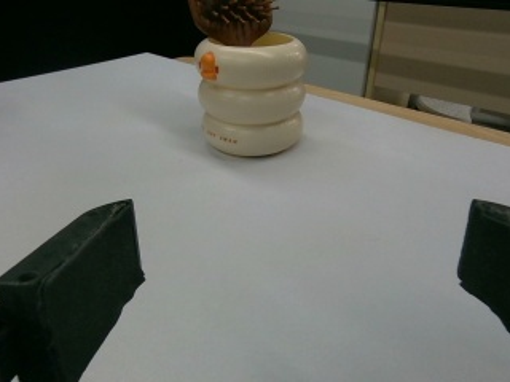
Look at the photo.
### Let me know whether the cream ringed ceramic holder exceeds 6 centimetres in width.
yes

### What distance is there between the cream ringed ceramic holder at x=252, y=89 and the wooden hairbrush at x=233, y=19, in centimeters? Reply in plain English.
Taking depth into account, the cream ringed ceramic holder at x=252, y=89 and the wooden hairbrush at x=233, y=19 are 6.8 centimetres apart.

